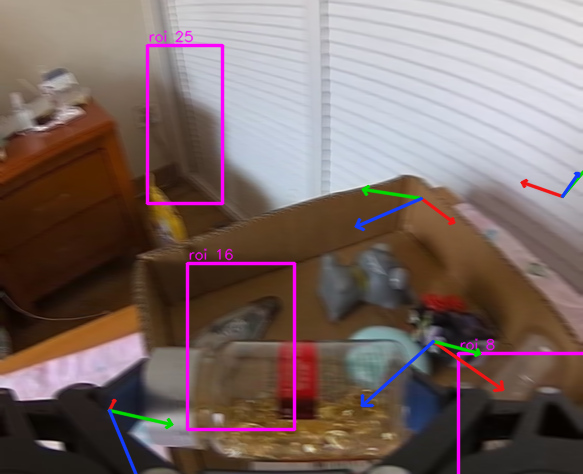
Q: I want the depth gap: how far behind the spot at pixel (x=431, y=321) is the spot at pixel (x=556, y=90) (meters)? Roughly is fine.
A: 0.12 metres
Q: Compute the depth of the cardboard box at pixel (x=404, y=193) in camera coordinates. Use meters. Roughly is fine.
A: 0.36 metres
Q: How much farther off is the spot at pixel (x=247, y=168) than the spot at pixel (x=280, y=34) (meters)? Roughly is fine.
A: 0.44 metres
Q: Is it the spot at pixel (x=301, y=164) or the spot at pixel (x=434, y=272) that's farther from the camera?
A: the spot at pixel (x=301, y=164)
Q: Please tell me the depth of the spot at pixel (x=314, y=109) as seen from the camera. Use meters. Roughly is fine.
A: 0.74 metres
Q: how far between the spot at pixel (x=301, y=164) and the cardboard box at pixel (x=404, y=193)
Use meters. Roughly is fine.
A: 0.58 metres
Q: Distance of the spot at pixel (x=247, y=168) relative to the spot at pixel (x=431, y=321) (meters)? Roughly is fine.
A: 1.00 metres
